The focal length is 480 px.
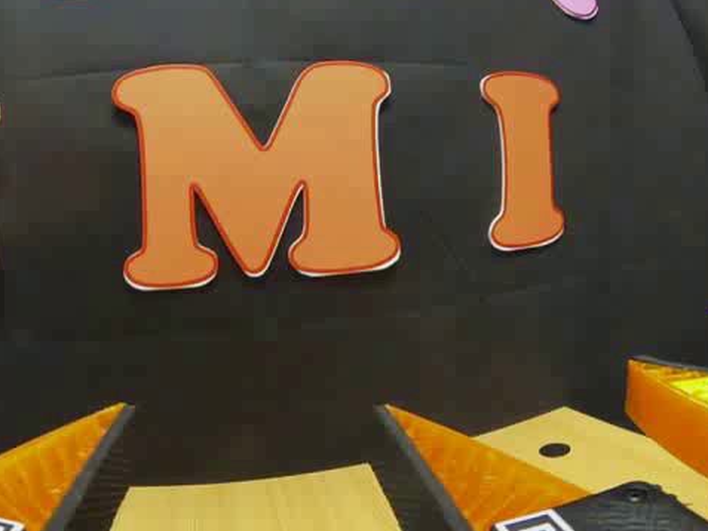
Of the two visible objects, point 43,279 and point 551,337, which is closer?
point 43,279

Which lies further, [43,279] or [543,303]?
[543,303]

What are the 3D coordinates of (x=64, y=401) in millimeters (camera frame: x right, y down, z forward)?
(-405, 239, 573)

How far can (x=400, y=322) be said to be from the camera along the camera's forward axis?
2.317ft

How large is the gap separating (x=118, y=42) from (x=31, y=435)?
686mm

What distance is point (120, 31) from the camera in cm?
52.3

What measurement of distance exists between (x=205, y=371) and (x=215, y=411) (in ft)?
0.252

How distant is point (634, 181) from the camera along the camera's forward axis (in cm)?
82.5

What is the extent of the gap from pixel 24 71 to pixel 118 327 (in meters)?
0.436

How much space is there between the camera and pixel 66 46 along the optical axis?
502mm

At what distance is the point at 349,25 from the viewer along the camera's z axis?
2.041 feet

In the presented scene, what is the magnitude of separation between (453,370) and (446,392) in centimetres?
4.4

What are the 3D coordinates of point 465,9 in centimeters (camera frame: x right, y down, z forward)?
(20.9, -46.7, 67.1)

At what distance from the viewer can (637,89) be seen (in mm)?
813

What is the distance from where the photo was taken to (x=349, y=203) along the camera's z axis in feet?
2.126

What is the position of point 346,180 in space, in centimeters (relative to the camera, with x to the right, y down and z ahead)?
(-0.8, -13.2, 64.2)

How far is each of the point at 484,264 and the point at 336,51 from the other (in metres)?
0.428

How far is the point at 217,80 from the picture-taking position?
1.883 ft

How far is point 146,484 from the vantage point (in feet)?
2.115

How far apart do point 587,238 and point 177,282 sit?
69.6 cm

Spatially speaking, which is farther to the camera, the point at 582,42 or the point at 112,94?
the point at 582,42
